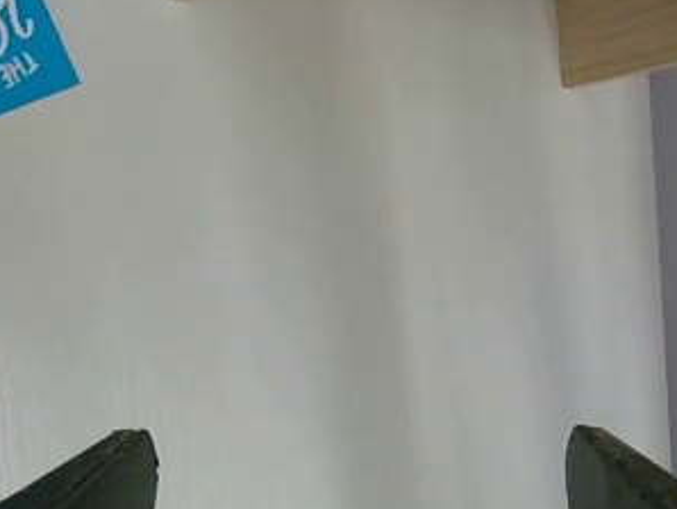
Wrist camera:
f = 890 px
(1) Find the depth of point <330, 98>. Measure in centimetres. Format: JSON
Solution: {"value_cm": 51.0}
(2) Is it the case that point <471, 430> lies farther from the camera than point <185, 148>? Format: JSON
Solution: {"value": true}
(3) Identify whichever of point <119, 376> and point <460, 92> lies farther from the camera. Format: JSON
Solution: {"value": "point <460, 92>"}
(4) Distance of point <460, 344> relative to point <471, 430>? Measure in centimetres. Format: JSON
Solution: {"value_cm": 5.9}
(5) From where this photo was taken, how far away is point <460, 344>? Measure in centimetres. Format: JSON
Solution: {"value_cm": 58.3}
